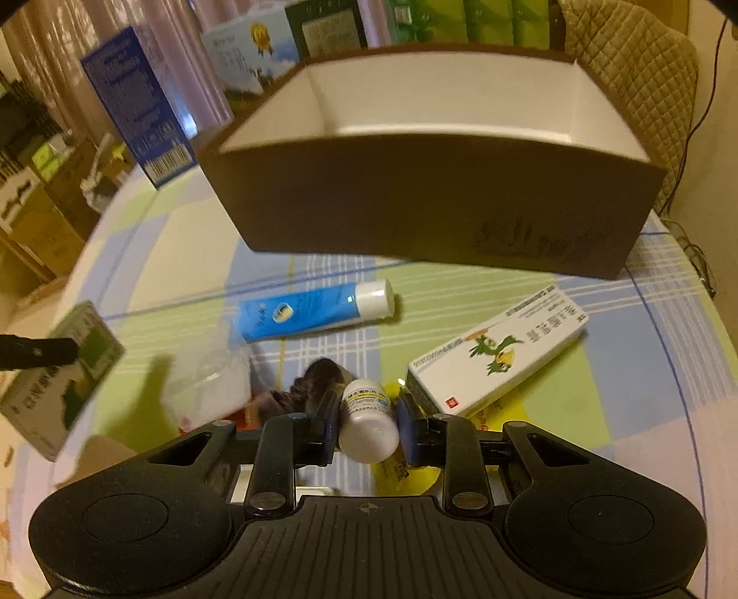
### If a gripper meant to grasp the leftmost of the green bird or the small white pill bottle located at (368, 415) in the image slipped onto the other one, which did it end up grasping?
The green bird.

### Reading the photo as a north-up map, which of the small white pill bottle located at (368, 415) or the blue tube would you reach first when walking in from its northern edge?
The blue tube.

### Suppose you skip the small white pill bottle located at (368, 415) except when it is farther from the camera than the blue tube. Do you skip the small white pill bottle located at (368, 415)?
Yes.

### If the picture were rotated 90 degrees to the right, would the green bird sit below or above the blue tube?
Below.

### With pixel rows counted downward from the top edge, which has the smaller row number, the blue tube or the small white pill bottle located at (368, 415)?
The blue tube.

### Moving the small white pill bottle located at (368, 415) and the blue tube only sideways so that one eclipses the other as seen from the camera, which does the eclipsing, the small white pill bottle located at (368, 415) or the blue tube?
The small white pill bottle.

